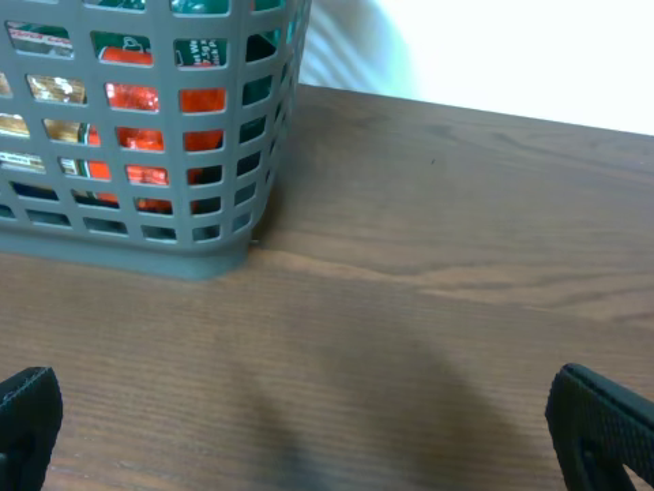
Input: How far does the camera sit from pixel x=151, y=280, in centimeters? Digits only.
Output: 30.8
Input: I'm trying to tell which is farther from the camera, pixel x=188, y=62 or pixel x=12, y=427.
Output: pixel x=188, y=62
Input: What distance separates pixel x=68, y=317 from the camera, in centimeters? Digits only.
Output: 27.7
